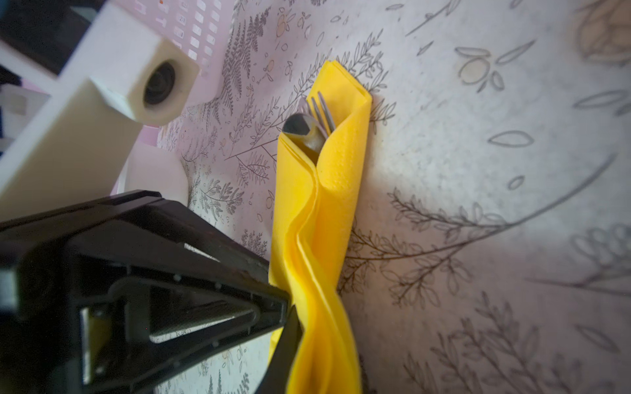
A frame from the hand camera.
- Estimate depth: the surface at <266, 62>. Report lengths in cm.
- 17.2 cm
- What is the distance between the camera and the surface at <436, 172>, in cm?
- 7.3 cm
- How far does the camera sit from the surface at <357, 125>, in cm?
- 9.0 cm
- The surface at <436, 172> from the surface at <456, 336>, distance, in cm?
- 4.6 cm
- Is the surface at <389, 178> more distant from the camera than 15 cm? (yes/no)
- no
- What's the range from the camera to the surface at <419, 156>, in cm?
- 7.8 cm
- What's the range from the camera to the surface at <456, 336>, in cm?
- 6.4 cm
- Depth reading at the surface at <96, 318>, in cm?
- 7.9 cm
